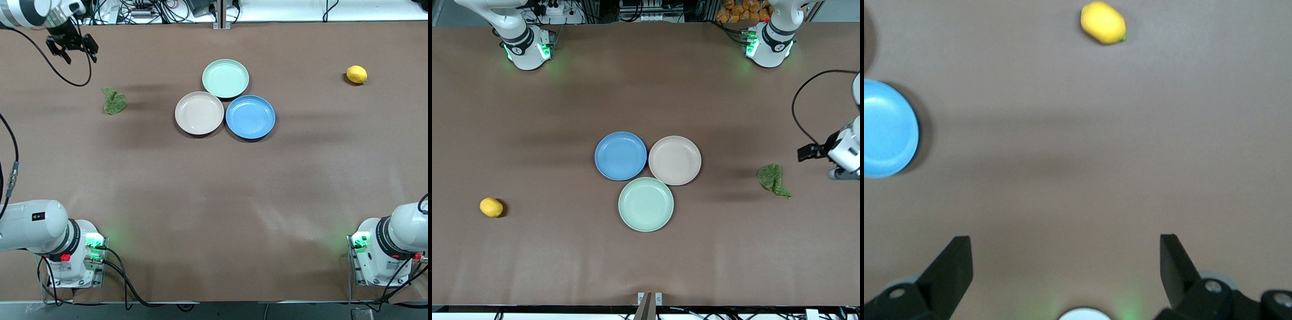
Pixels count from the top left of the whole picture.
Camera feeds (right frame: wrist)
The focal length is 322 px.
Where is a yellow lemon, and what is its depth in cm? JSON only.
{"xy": [1104, 22], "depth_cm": 55.6}
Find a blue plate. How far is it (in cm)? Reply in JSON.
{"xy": [869, 128], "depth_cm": 65.2}
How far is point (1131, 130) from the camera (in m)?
0.637
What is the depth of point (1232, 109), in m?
0.620
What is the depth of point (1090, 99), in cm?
63.0
